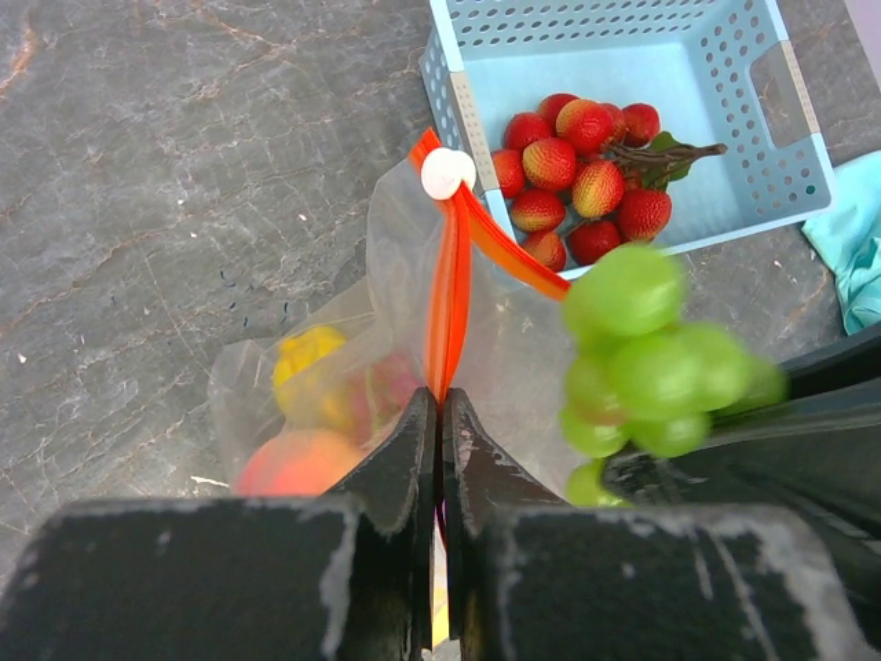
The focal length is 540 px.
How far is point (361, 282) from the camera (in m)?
0.382
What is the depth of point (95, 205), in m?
0.342
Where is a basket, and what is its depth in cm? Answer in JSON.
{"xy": [647, 26], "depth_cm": 45.8}
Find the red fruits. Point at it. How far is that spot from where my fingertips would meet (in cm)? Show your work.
Where the fingertips would meet: at (440, 399), depth ≈ 14.9 cm
Red fruits: at (571, 174), depth ≈ 38.2 cm
Ahead = object depth - fingertip depth = 38.2 - 14.9 = 23.3 cm
Right of the fingertips ≈ 9.0 cm
Down from the fingertips ≈ -13.0 cm
Distance = √(ahead² + right² + down²) = √(23.3² + 9.0² + (-13.0)²) = 28.2 cm
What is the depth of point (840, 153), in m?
0.547
